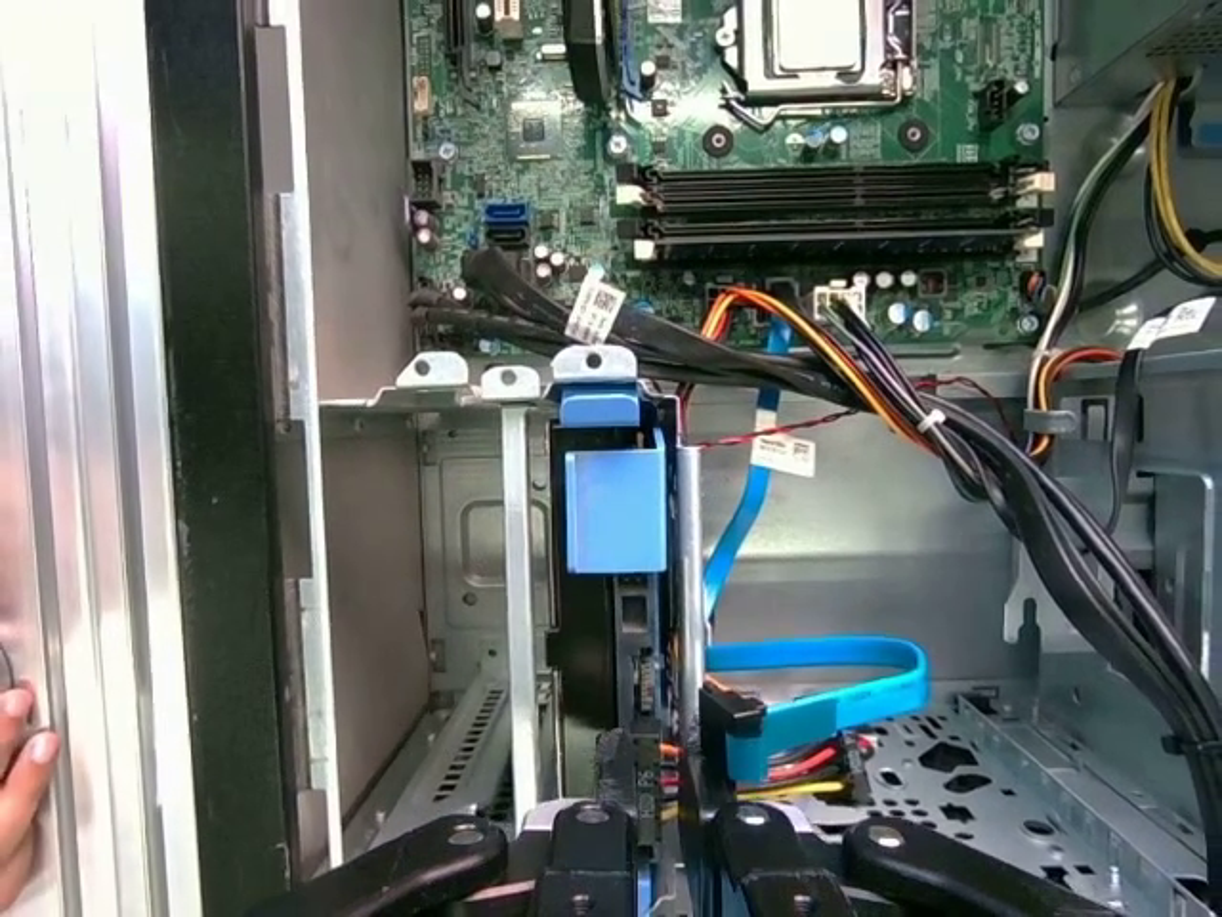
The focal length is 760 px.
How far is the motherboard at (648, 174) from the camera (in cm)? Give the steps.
Actual span ≈ 23.4 cm
Opposite edges: (411, 174), (1049, 174)
Apparent span = 1049 - 411 = 638 px
Distance from the camera = focal length × actual span / apparent span = 760 × 23.4 / 638 = 27.9 cm
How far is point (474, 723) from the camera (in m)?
0.271
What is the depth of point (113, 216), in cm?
31.7
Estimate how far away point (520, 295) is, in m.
0.239
